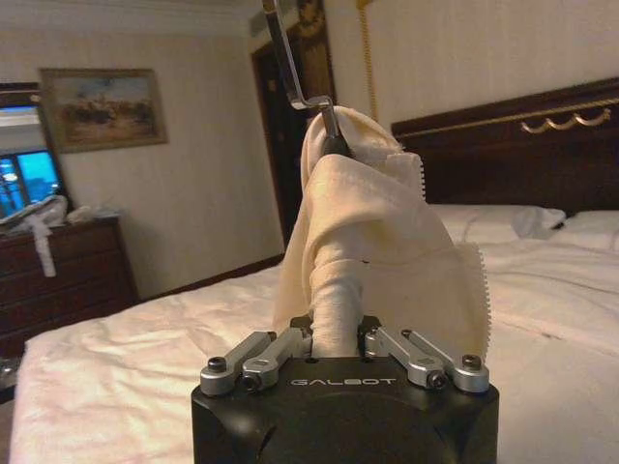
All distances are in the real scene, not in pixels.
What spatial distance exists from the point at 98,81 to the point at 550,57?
3120 millimetres

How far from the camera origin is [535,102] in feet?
5.764

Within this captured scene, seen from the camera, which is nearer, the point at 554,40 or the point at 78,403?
the point at 78,403

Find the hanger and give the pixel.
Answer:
(335, 145)

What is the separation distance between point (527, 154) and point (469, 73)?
1.792ft

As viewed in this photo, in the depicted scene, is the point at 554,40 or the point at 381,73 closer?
the point at 554,40

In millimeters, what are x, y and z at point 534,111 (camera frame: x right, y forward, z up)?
(1045, 1770, 588)

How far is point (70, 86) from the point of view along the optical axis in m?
2.924

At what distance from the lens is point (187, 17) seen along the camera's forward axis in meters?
3.393

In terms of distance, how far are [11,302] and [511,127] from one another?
10.227ft

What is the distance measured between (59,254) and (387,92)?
2449mm

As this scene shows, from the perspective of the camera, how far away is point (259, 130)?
391.1 cm

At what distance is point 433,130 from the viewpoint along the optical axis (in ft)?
7.273

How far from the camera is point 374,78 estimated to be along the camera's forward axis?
2.561 metres

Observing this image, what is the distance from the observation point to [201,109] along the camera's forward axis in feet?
11.629

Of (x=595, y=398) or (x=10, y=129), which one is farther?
(x=10, y=129)

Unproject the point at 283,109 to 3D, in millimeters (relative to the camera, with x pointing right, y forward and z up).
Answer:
(-272, 3775, 1264)

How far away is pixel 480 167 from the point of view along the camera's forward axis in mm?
2061
